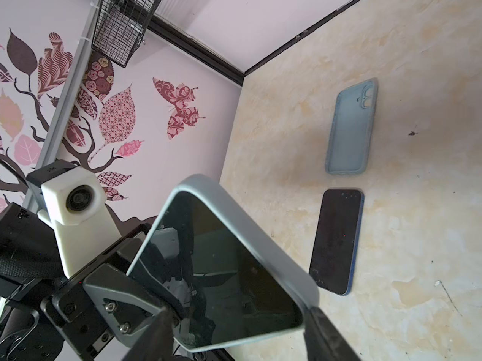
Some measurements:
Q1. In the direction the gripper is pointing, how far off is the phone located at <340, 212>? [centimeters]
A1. 27.0

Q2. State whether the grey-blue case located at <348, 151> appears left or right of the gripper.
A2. right

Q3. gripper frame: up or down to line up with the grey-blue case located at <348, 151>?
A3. down

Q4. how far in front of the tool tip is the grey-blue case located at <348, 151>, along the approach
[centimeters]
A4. 33.7

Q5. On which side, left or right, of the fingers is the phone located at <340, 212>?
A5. right

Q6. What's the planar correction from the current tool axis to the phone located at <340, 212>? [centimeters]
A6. 16.5 right / 14.0 down

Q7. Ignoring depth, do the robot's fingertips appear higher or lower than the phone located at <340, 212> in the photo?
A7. lower

